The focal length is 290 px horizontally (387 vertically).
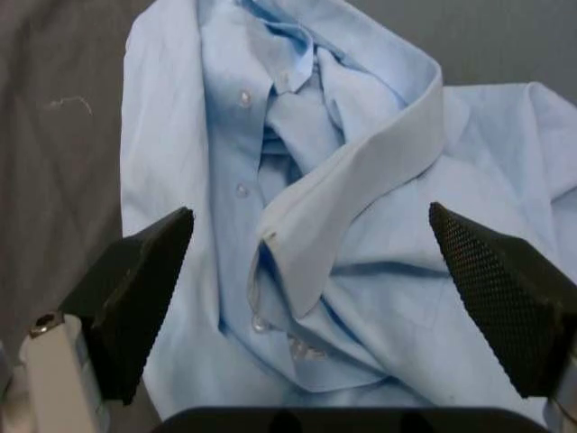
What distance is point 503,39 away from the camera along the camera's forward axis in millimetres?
390

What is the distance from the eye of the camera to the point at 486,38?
397mm

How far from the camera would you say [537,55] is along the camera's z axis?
1.264ft

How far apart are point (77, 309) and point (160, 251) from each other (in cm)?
2.7

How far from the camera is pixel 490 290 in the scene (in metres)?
0.09

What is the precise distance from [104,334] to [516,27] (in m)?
0.51

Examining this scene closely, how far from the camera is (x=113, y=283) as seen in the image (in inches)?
2.99

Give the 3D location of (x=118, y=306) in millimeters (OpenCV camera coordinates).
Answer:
(-41, 16, 71)

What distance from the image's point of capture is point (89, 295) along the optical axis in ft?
0.24

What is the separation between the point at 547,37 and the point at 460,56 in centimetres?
9.7

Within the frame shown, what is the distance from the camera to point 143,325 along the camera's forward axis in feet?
0.27

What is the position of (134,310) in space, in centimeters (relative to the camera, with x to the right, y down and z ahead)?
(-4.1, 1.9, 7.8)

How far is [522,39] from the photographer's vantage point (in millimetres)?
383

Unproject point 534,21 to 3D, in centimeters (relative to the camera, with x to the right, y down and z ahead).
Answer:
(31.9, -18.9, 37.1)

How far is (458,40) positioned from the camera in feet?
1.34
